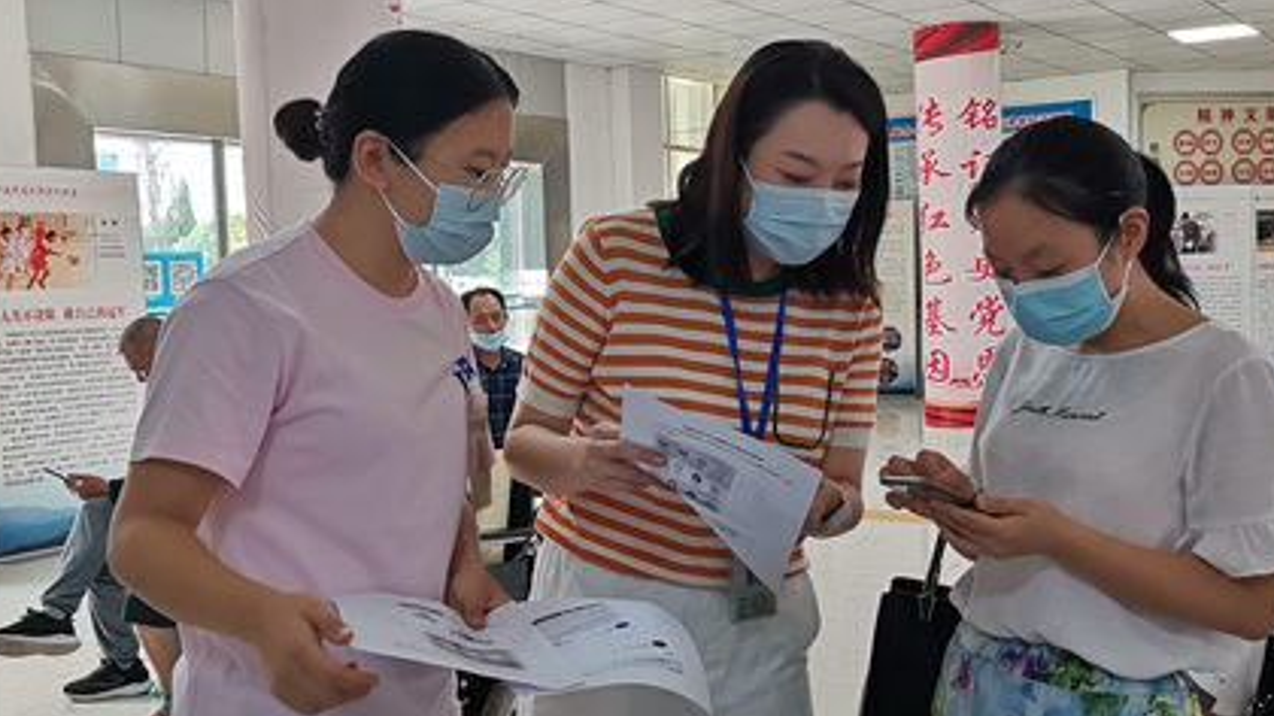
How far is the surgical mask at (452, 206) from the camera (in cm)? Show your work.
Edge pixels: (390, 145), (485, 250)
True size ~ 15.0 cm
Apparent size = sqrt((485 - 390)**2 + (250 - 145)**2) = 142 px
Focal length ~ 1460 px
Distance from the camera = focal length * true size / apparent size = 1460 * 15.0 / 142 = 154.2 cm
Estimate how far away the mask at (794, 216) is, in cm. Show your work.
Edge pixels: (743, 220), (850, 220)
True size ~ 11.9 cm
Apparent size = 850 - 743 = 107 px
Distance from the camera = focal length * true size / apparent size = 1460 * 11.9 / 107 = 162.4 cm
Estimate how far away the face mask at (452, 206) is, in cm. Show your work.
Edge pixels: (390, 145), (485, 250)
True size ~ 14.9 cm
Apparent size = sqrt((485 - 390)**2 + (250 - 145)**2) = 142 px
Distance from the camera = focal length * true size / apparent size = 1460 * 14.9 / 142 = 153.2 cm
